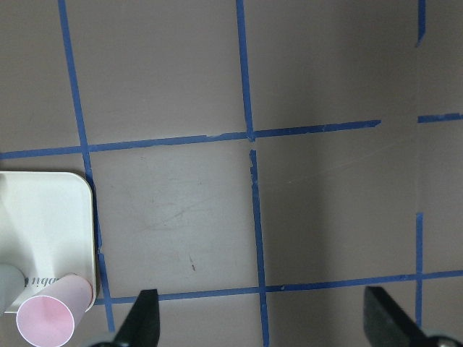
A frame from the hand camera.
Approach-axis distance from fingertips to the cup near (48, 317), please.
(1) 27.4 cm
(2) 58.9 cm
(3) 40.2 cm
(1)
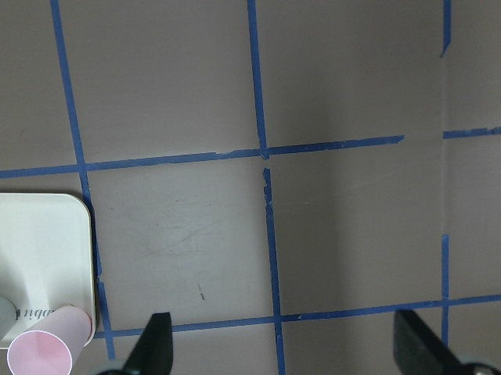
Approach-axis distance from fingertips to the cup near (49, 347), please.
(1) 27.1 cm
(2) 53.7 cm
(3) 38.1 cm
(1)
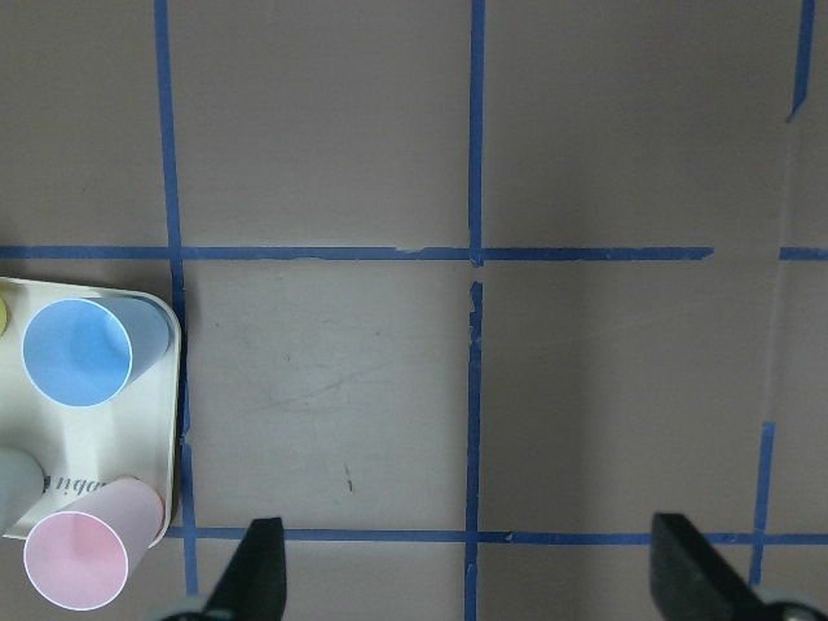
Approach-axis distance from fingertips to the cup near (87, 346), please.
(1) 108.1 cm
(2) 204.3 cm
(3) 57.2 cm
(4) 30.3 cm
(4)
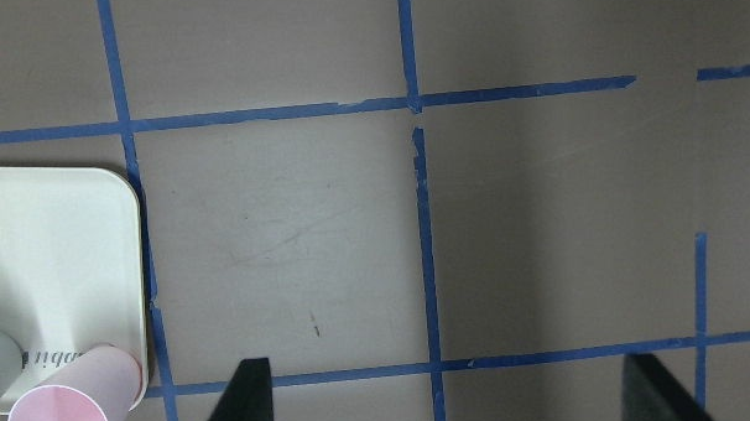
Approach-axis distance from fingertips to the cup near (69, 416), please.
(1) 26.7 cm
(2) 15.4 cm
(1)
